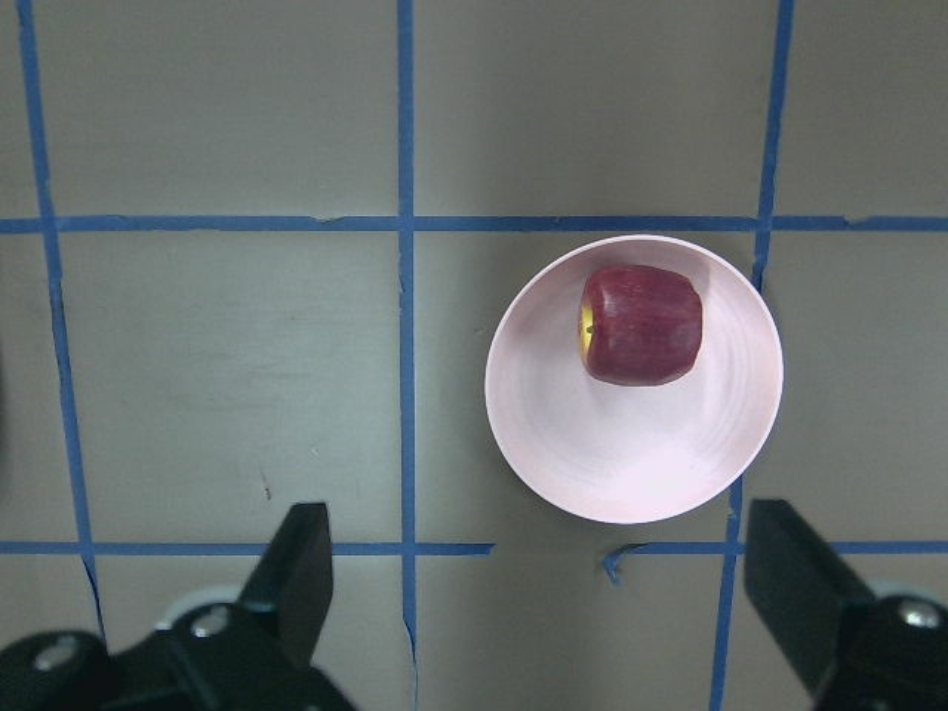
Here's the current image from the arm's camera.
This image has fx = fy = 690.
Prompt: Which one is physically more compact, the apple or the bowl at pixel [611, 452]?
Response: the apple

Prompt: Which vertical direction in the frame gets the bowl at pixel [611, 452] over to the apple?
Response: up

